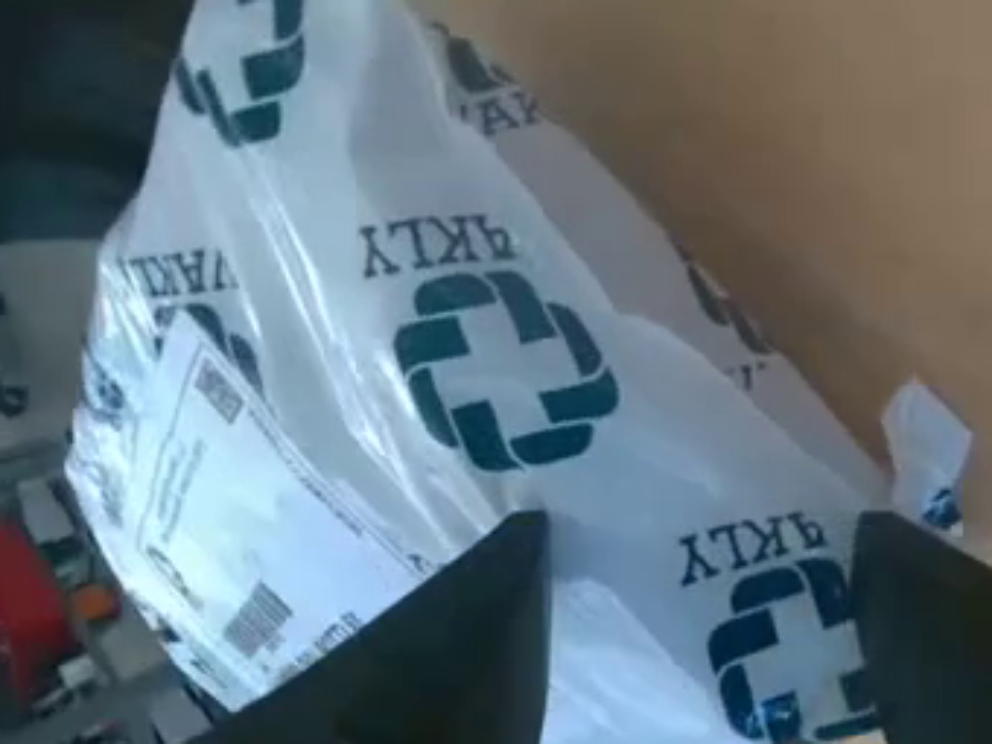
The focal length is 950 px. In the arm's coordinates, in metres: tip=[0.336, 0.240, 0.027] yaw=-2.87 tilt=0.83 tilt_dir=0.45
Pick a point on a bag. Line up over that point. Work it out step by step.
Bag: pixel (465, 398)
Where the gripper would land: (726, 554)
Gap right in the picture ≈ -0.022 m
Gap up in the picture ≈ 0.019 m
Picture right, in the arm's axes = (cos(yaw), sin(yaw)) = (cos(-2.87), sin(-2.87)) = (-0.963, -0.268)
Picture up, in the arm's axes = (-sin(yaw), cos(yaw)) = (0.268, -0.963)
Move = gap right · picture right + gap up · picture up = -0.022 · (-0.963, -0.268) + 0.019 · (0.268, -0.963) = (0.026, -0.012) m
Goal = tip + move = (0.336, 0.240) + (0.026, -0.012) = (0.362, 0.228) m
Length of the move = √(0.026² + (-0.012)²) = 0.029 m
Lined up before moving (within 0.02 m)? 0.029 ≥ 0.02, so no
